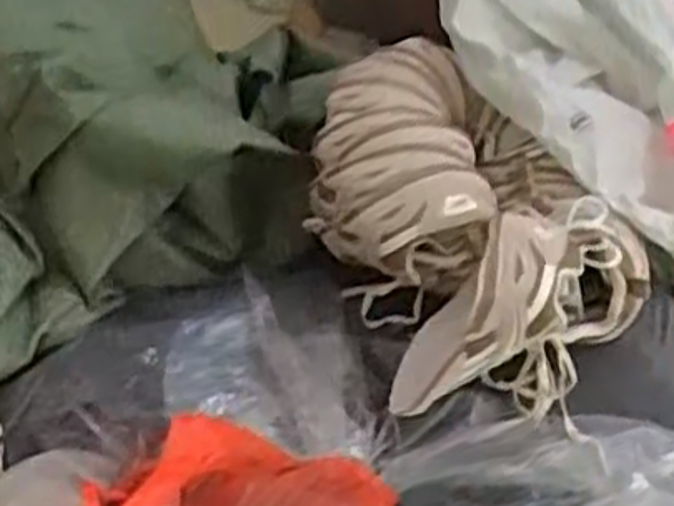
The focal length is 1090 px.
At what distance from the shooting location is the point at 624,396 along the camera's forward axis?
1.21m

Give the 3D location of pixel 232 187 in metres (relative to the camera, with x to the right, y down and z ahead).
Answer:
(-0.118, -0.074, 1.222)

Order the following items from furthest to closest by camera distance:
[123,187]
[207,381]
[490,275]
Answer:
[123,187], [207,381], [490,275]

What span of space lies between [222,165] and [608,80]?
491 millimetres

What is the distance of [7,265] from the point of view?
120.8cm

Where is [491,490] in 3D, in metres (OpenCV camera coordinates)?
(0.143, 0.219, 1.015)

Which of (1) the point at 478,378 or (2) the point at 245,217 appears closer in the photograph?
(1) the point at 478,378

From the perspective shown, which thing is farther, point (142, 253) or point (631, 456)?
point (142, 253)

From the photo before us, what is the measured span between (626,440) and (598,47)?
50.1cm

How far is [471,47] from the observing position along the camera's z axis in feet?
3.96

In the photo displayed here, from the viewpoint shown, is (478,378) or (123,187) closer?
(478,378)

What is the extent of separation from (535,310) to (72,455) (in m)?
0.44

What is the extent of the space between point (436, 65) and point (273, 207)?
24.9cm

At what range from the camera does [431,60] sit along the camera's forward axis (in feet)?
3.95

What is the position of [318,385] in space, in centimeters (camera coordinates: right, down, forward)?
(-1.8, 13.2, 108.6)

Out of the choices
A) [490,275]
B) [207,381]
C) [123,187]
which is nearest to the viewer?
[490,275]

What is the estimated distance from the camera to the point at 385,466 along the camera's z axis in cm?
104.9

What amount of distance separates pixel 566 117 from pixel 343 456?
438 mm

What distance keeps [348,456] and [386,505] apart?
68 mm

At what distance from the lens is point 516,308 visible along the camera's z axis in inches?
38.29

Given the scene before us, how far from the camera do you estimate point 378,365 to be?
1122 mm

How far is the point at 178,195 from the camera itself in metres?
1.20

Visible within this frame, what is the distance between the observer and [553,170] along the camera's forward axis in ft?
3.75
